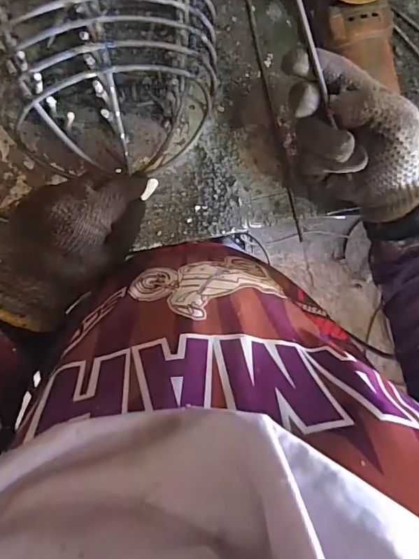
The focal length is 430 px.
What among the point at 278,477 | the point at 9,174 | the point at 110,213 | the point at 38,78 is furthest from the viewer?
the point at 9,174

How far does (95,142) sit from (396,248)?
0.298m

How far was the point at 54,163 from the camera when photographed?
16.13 inches

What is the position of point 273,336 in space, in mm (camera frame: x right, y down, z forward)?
(43, 35, 304)

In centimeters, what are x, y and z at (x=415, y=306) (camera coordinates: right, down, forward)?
(17.1, 1.8, 36.3)

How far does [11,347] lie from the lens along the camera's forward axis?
35.3 centimetres

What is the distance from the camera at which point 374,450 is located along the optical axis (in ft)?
0.720

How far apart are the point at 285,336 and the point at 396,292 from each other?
125mm

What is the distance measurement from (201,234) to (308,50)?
212 mm

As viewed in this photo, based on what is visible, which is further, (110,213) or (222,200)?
(222,200)

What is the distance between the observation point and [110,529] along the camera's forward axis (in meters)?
0.188

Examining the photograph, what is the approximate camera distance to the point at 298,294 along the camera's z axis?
386 mm

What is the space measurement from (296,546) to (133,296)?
0.204 m

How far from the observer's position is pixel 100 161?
415 millimetres

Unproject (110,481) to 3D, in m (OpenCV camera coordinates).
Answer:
(-0.041, 0.079, 0.197)

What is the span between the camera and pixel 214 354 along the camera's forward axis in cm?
28.2

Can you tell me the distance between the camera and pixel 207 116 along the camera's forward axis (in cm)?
43.0

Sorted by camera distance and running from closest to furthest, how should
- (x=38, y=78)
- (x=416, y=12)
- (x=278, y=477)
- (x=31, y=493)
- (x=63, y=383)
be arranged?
(x=278, y=477) → (x=31, y=493) → (x=63, y=383) → (x=38, y=78) → (x=416, y=12)

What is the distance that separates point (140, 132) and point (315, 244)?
3.378 ft

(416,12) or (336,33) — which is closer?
(336,33)

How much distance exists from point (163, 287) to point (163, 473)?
6.10 inches

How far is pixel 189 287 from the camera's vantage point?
330 millimetres

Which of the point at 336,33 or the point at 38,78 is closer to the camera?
the point at 38,78
